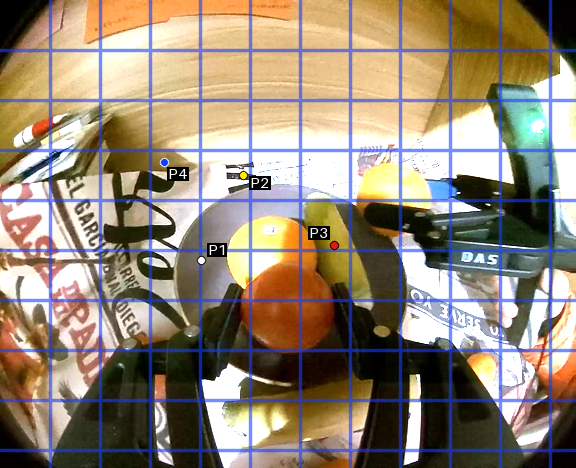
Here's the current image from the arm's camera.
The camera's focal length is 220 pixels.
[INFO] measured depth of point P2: 25.4 centimeters
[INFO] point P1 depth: 16.8 centimeters
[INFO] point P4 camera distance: 21.2 centimeters
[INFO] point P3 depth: 16.3 centimeters
